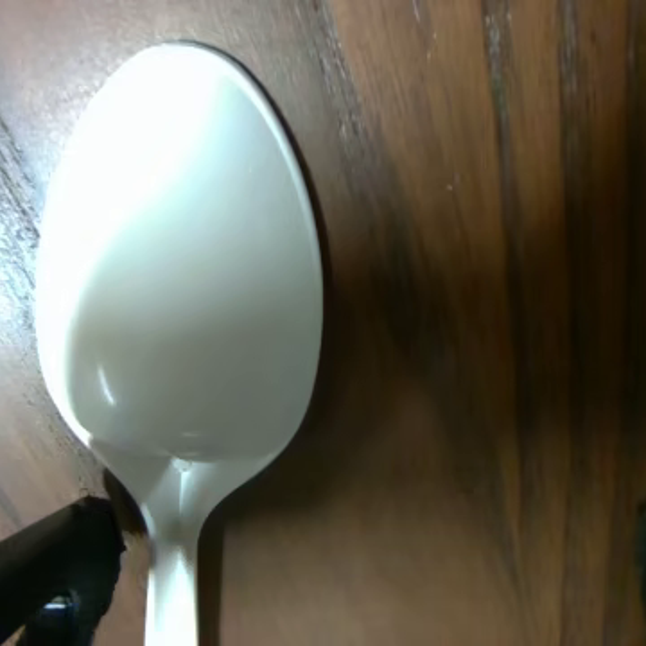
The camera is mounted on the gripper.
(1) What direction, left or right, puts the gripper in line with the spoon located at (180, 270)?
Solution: left
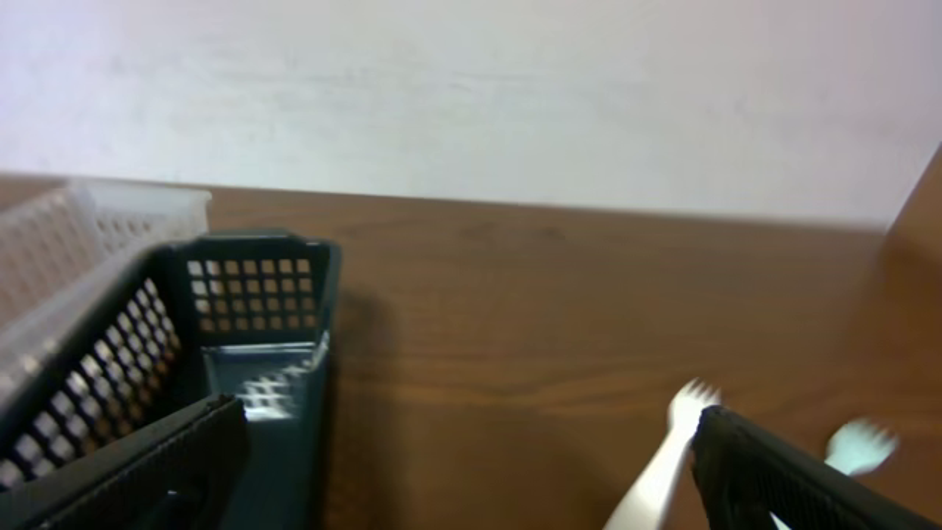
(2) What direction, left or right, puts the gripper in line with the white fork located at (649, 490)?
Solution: right
